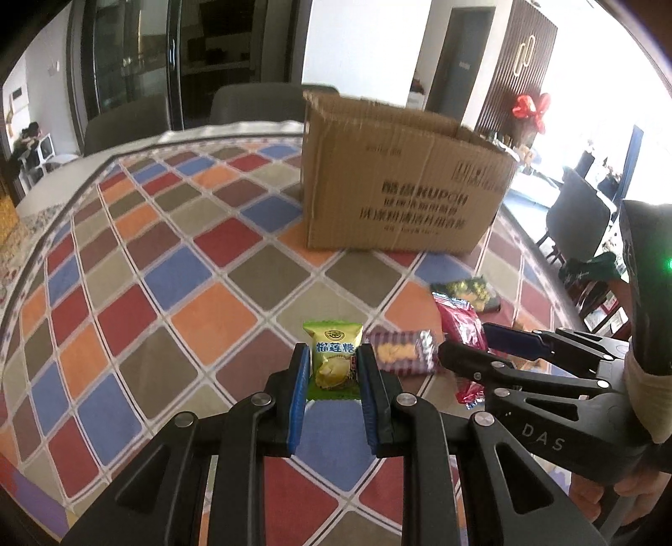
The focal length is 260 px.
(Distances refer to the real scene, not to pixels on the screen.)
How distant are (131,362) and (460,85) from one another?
3489 millimetres

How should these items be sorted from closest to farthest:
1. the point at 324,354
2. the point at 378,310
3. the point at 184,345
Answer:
the point at 324,354 → the point at 184,345 → the point at 378,310

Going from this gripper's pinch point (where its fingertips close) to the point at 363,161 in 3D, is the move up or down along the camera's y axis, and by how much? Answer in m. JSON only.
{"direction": "up", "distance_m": 0.142}

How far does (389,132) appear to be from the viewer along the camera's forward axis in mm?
183

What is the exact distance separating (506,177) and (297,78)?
1.278m

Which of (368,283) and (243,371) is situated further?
(368,283)

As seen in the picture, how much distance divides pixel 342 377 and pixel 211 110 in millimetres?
757

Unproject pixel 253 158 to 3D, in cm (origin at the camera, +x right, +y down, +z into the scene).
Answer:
(-14.8, -23.6, 42.4)

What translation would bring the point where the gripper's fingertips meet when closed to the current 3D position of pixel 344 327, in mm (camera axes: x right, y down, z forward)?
(6, -14, -3)

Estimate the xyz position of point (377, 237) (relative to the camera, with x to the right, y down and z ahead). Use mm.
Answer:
(49, -54, 279)

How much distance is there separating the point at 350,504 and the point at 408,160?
0.939ft

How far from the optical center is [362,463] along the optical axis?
6.39 inches

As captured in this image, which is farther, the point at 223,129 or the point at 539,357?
the point at 223,129

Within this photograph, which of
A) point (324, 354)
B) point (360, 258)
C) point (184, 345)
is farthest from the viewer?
point (360, 258)

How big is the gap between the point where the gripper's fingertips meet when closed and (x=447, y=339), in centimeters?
7.7

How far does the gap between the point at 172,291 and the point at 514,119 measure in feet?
9.825

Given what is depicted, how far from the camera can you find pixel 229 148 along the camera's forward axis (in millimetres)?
450

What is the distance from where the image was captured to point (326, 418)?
0.183 m

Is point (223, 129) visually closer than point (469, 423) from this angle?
No

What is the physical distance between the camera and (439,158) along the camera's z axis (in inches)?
8.03

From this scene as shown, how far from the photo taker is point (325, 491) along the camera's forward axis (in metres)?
0.146

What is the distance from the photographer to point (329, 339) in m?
0.120

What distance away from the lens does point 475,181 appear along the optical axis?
0.739 ft

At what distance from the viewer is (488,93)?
5.176 ft

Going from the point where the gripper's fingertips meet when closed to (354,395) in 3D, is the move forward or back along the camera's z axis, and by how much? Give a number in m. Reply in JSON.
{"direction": "back", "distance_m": 0.020}

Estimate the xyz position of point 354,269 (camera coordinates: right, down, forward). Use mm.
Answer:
(24, -18, 283)

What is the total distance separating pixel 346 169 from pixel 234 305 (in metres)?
0.163
